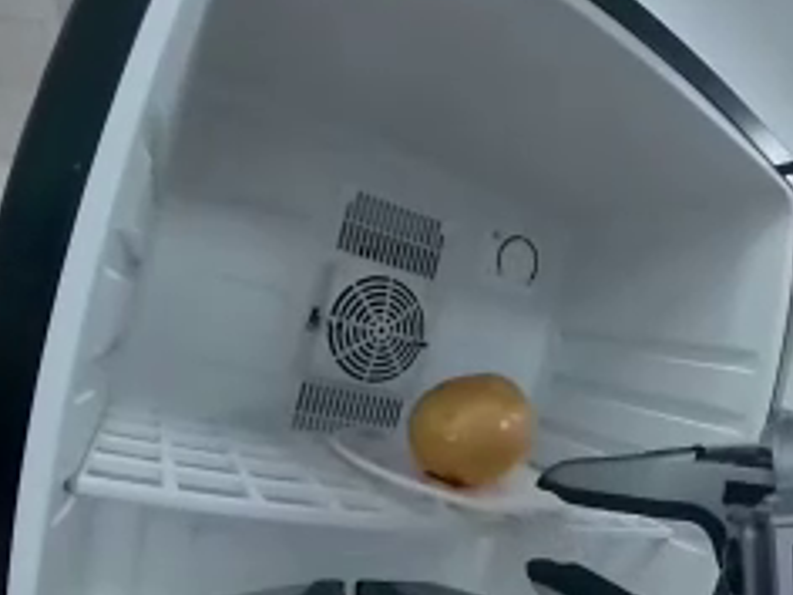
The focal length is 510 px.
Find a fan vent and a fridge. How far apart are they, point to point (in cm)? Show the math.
Fan vent: at (378, 321), depth ≈ 39.1 cm
Fridge: at (354, 142), depth ≈ 36.3 cm
Difference across the image ≈ 13.3 cm
Depth difference = 39.1 - 36.3 = 2.8 cm
Straight-line distance = √(difference across the image² + depth difference²) = √(13.3² + 2.8²) = 13.6 cm
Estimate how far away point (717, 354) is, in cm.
30.2
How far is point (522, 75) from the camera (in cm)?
24.4
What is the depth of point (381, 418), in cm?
39.9
